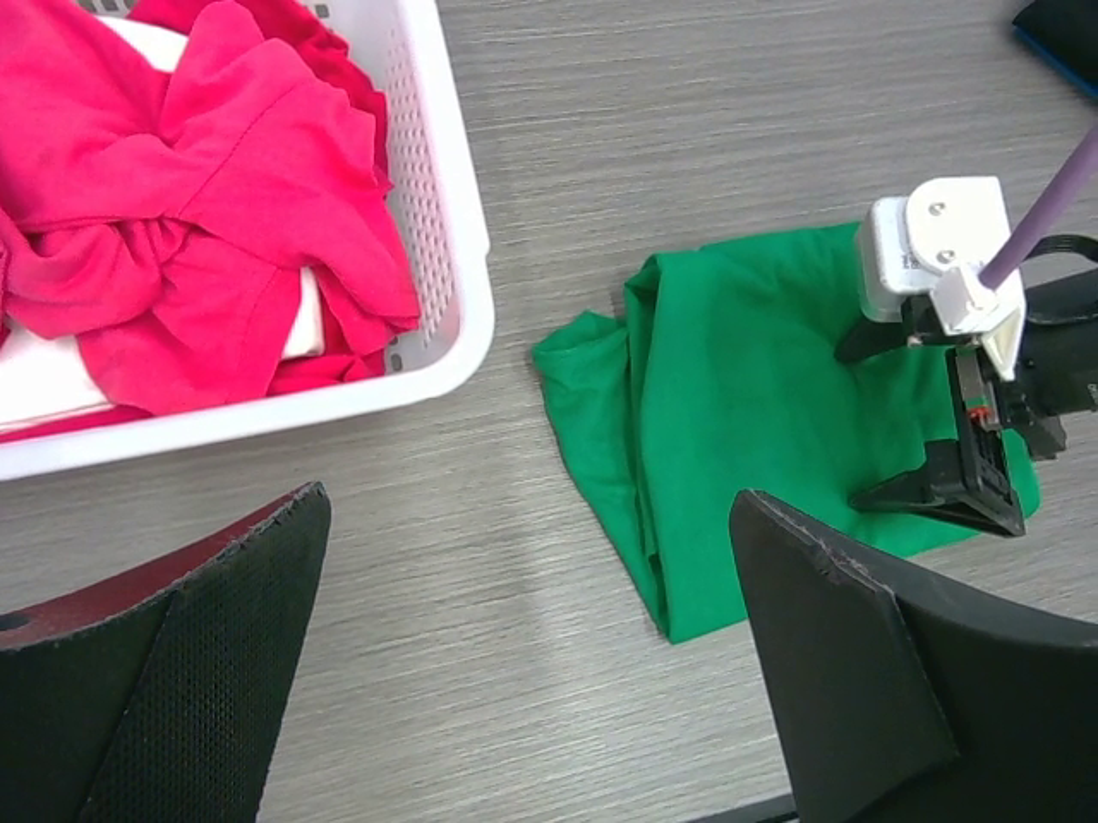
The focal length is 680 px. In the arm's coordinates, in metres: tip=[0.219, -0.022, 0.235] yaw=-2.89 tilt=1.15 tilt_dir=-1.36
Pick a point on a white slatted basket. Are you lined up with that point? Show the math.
White slatted basket: pixel (395, 35)
Going straight down, the gripper lands at: (502, 560)
Gap right in the picture ~ -0.062 m
Gap up in the picture ~ 0.261 m
Picture right, in the arm's axes = (cos(yaw), sin(yaw)) = (cos(-2.89), sin(-2.89)) = (-0.969, -0.249)
Picture up, in the arm's axes = (-sin(yaw), cos(yaw)) = (0.249, -0.969)
Move = gap right * picture right + gap up * picture up = -0.062 * (-0.969, -0.249) + 0.261 * (0.249, -0.969) = (0.125, -0.237) m
Target = tip + move = (0.219, -0.022) + (0.125, -0.237) = (0.344, -0.259) m
Length of the move = sqrt(0.125**2 + (-0.237)**2) = 0.268 m
Lined up (within 0.02 m)? 0.268 >= 0.02, so no
